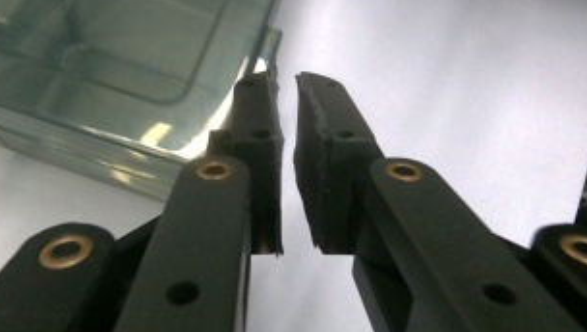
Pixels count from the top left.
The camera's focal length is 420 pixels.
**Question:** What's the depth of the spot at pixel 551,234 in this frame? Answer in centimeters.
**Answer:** 6.7 cm

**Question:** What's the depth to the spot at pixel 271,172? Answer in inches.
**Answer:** 3.3 in

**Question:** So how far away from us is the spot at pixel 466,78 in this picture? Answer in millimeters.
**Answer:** 200 mm

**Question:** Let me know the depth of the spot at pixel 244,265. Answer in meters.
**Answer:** 0.060 m

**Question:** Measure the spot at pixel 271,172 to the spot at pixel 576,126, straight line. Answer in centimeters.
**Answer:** 18.6 cm

